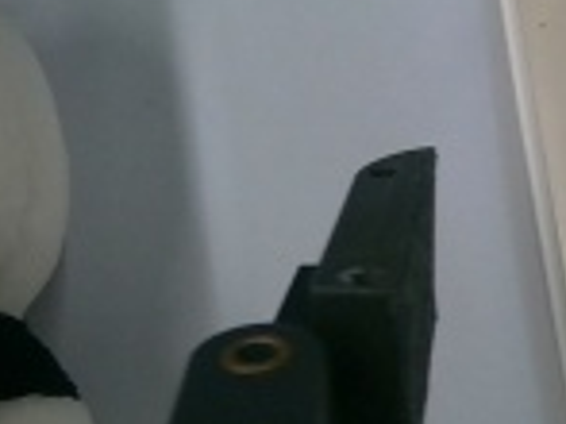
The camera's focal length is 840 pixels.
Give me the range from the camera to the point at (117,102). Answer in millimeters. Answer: 275 millimeters
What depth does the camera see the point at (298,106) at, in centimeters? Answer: 26.3 centimeters
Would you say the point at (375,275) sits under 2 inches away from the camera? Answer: no
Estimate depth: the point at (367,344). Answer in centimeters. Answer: 7.6 centimeters
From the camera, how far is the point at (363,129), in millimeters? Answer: 257 millimeters
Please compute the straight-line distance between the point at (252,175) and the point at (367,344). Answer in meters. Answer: 0.188 meters
